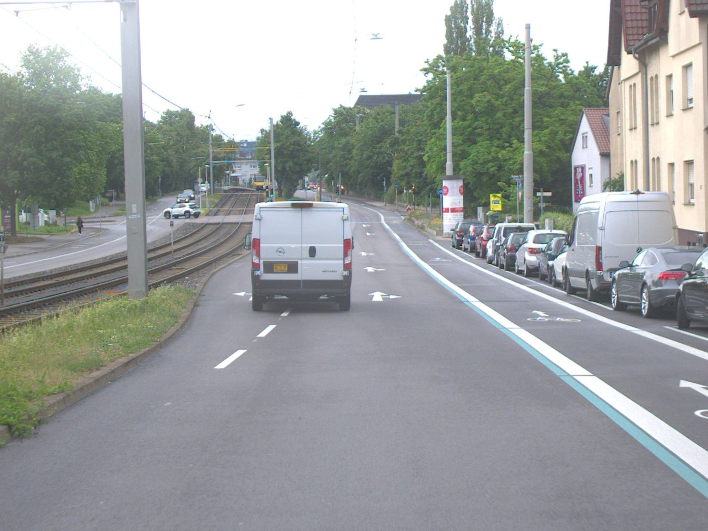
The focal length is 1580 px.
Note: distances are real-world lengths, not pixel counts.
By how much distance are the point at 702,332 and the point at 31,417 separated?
15977 mm

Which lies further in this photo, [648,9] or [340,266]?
[648,9]

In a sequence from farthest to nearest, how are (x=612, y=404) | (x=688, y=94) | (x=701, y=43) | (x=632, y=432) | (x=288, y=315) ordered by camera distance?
(x=688, y=94), (x=701, y=43), (x=288, y=315), (x=612, y=404), (x=632, y=432)

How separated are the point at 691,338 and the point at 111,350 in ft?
32.1

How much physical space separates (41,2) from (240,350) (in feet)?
34.0

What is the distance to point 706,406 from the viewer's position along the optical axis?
46.7 ft

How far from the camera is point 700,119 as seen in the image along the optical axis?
53.2 meters

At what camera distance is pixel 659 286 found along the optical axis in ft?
100

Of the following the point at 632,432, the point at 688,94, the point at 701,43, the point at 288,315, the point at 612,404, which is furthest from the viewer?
the point at 688,94

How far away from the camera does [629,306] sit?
3329 centimetres

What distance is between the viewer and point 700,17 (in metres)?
52.0

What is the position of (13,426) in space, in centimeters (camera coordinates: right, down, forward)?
(-254, 119, 1179)

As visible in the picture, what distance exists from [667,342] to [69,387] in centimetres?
1154

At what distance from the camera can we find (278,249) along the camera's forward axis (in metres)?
30.9

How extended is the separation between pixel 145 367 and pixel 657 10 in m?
48.3

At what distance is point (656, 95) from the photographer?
6284 centimetres

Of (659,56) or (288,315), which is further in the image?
(659,56)

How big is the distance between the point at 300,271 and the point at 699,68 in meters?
26.8

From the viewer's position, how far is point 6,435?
11.4 m

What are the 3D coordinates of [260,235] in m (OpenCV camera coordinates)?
(-1.83, -0.59, 30.73)

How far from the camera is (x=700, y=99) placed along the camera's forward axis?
53.6 m

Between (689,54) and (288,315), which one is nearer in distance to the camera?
(288,315)

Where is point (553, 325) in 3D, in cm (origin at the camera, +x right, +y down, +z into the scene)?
(352, 105, 2785)
